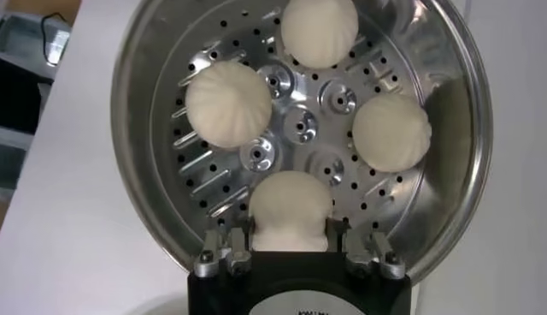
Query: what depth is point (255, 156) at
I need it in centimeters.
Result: 26.8
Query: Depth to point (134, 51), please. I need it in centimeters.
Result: 19.4
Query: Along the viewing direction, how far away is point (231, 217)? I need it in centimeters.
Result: 25.6
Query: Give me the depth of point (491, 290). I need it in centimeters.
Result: 45.8
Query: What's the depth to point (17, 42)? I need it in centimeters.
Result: 87.5
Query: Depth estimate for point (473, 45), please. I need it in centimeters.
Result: 22.8
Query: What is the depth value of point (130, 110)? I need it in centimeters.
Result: 19.9
